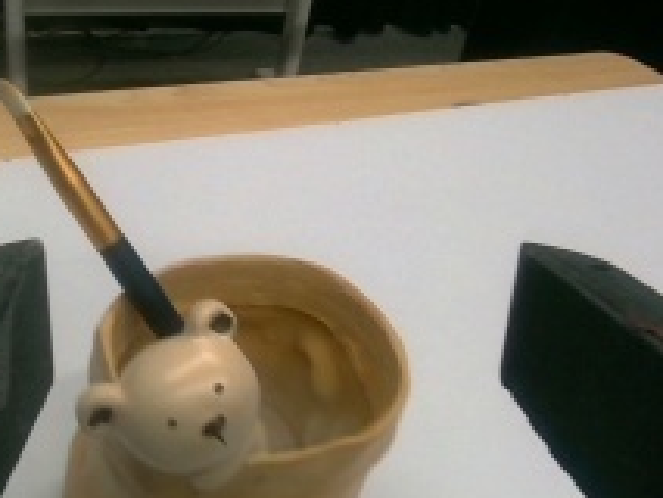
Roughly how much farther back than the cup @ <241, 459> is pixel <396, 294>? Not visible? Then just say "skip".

Approximately 17.7 centimeters.

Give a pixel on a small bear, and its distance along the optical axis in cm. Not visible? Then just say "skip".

<172, 409>, 11.7 centimeters

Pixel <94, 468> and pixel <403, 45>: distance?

Approximately 246.7 centimeters.

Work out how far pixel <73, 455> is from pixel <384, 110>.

Approximately 36.6 centimeters.

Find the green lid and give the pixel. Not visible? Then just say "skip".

skip

